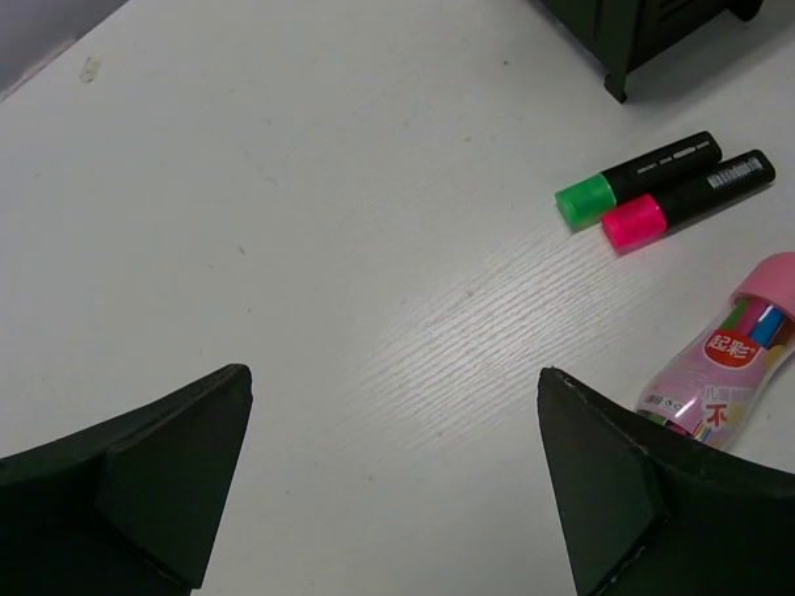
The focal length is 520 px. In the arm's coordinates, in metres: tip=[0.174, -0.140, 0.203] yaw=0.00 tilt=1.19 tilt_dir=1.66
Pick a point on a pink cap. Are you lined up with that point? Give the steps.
Pink cap: pixel (789, 281)
Spot straight below the gripper: (474, 432)
Error right in the image ≈ 0.175 m
Error up in the image ≈ 0.071 m
Image right, in the arm's axes = (cos(yaw), sin(yaw)) = (cos(0.00), sin(0.00)) = (1.000, 0.000)
Image up, in the arm's axes = (-sin(yaw), cos(yaw)) = (0.000, 1.000)
Move = error right · image right + error up · image up = 0.175 · (1.000, 0.000) + 0.071 · (0.000, 1.000) = (0.175, 0.071) m
Target = tip + move = (0.174, -0.140) + (0.175, 0.071) = (0.349, -0.069) m
Length of the move = √(0.175² + 0.071²) = 0.189 m
Lined up (within 0.02 m)? 0.189 ≥ 0.02, so no
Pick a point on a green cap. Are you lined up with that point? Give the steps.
Green cap: pixel (591, 197)
Spot straight below the gripper: (474, 432)
Error right in the image ≈ 0.084 m
Error up in the image ≈ 0.147 m
Image right, in the arm's axes = (cos(yaw), sin(yaw)) = (cos(0.00), sin(0.00)) = (1.000, 0.000)
Image up, in the arm's axes = (-sin(yaw), cos(yaw)) = (0.000, 1.000)
Move = error right · image right + error up · image up = 0.084 · (1.000, 0.000) + 0.147 · (0.000, 1.000) = (0.084, 0.147) m
Target = tip + move = (0.174, -0.140) + (0.084, 0.147) = (0.258, 0.007) m
Length of the move = √(0.084² + 0.147²) = 0.169 m
Lined up (within 0.02 m)? 0.169 ≥ 0.02, so no
